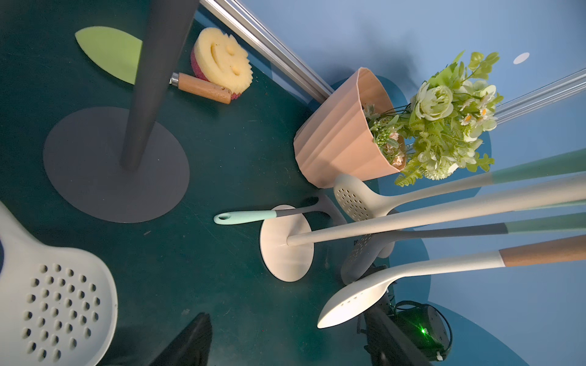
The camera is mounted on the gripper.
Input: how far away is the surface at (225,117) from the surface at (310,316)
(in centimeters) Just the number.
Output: 38.2
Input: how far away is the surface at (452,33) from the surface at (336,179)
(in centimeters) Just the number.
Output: 36.5
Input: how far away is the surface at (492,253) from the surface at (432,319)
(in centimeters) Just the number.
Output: 18.7
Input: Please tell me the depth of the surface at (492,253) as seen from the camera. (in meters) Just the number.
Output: 0.196
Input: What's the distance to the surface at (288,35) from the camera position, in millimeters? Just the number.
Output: 402
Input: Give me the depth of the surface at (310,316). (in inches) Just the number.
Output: 15.6
